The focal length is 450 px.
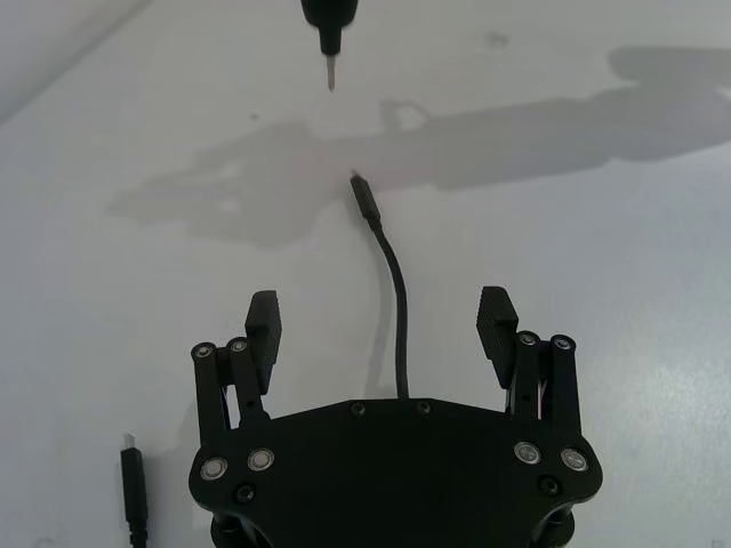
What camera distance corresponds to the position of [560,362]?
143 mm

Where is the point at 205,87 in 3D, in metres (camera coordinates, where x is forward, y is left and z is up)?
(0.350, 0.125, 0.148)

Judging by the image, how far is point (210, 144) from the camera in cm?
32.0

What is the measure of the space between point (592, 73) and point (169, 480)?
1.168ft

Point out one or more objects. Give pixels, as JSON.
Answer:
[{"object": "cable", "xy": [391, 257]}]

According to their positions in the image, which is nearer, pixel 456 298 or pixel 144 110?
pixel 456 298

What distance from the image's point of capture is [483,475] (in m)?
0.098

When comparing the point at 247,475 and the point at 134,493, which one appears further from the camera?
the point at 134,493

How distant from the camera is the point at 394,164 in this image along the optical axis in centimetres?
29.0

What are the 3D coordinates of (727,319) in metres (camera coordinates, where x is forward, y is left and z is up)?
(0.228, -0.186, -0.022)

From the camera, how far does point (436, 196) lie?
0.276 metres

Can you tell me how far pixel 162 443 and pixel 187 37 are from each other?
335 mm

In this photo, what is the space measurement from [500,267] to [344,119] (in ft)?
0.506

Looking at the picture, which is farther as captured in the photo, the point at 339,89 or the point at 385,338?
the point at 339,89

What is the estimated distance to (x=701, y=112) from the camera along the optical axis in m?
0.284

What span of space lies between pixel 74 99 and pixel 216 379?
34.2 centimetres

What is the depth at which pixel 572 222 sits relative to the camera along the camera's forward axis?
0.858 feet

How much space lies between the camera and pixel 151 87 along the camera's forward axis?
1.176 feet
